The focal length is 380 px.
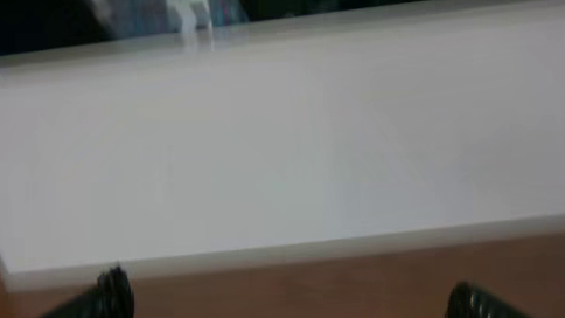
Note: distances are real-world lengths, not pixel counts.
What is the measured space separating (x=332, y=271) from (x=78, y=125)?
46.5 centimetres

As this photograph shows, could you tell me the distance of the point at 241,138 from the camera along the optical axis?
0.603 m

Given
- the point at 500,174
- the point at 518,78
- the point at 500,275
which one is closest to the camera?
the point at 500,275

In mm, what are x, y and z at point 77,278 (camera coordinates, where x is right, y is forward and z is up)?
(-374, 688, -219)

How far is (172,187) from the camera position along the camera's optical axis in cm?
62.8

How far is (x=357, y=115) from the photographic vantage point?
0.594 meters

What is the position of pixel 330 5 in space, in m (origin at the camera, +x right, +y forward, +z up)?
(0.077, 0.602, 0.242)

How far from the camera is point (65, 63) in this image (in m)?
0.589

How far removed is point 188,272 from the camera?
2.187 feet

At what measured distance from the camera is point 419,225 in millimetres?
653

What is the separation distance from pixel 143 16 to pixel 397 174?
484 mm

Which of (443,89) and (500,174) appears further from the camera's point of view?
(500,174)

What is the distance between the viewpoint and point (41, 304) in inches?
24.67

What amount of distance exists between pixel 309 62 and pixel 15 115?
18.28 inches

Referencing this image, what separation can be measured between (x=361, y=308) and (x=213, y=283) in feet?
0.813

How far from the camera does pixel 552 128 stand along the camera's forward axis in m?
0.606

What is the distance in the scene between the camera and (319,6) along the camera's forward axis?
0.603 meters

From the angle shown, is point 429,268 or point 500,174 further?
point 500,174

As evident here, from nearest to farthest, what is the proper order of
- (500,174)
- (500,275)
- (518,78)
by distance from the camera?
(500,275)
(518,78)
(500,174)

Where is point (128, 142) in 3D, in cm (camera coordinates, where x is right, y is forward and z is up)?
(-24.3, 60.6, 2.7)

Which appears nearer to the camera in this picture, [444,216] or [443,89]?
[443,89]

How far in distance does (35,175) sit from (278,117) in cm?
41.2

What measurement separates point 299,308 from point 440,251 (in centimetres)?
26.1
